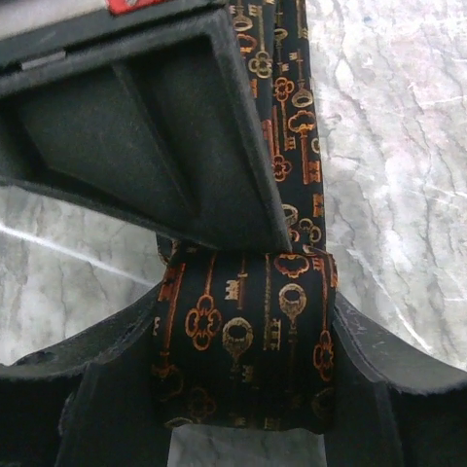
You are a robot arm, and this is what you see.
does the unrolled strip at 299,117 sit within 2 cm of the gripper's straight-ahead line?
no

The unrolled strip at 299,117 doesn't move, so does the small roll at 243,350 have to travel farther from the camera or closer to the camera to get to it?
farther

To drag the small roll at 243,350 across to the unrolled strip at 299,117, does it go up or down in the image?
up

